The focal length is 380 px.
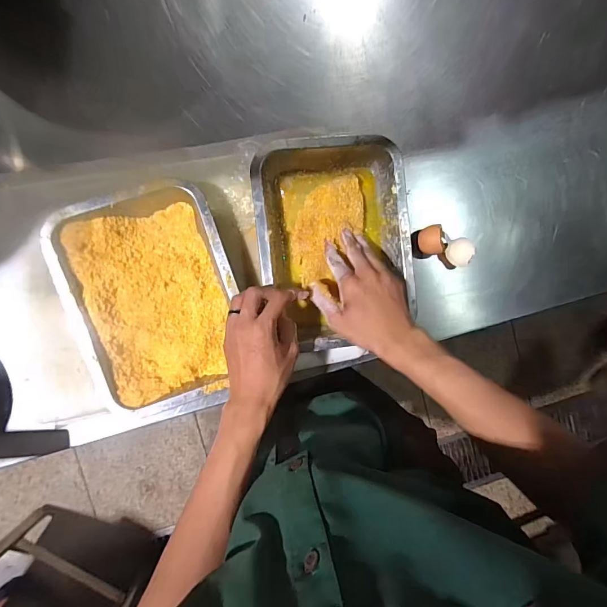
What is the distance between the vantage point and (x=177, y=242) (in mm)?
511

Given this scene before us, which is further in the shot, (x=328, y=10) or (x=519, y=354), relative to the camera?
(x=519, y=354)

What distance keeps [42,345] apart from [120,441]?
98.3 cm

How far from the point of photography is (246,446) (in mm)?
391

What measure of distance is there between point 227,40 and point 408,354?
47.1 cm

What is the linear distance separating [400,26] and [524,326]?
124.3cm

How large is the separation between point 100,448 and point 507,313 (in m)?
1.369

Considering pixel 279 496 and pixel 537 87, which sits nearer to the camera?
pixel 279 496

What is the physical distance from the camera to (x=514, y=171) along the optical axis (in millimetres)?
557

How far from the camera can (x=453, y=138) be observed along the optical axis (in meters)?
0.552

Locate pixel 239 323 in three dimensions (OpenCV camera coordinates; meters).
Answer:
(-0.068, 0.022, 0.424)

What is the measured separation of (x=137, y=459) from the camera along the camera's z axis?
136.5cm

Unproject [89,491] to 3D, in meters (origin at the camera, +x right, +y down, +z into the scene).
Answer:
(-0.731, 0.649, 1.360)

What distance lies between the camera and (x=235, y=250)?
522 mm

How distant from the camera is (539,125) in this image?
55.4 centimetres

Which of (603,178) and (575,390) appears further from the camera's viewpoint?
(575,390)

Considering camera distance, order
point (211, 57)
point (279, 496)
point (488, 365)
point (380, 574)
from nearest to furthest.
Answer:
point (380, 574), point (279, 496), point (211, 57), point (488, 365)

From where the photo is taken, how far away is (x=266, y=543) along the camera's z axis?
0.932 feet

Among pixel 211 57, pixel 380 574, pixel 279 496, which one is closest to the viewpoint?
pixel 380 574

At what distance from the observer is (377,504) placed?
0.277m

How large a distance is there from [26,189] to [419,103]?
1.756 feet

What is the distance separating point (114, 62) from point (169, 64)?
75mm

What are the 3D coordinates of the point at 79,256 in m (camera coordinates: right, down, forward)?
(-0.266, -0.056, 0.475)
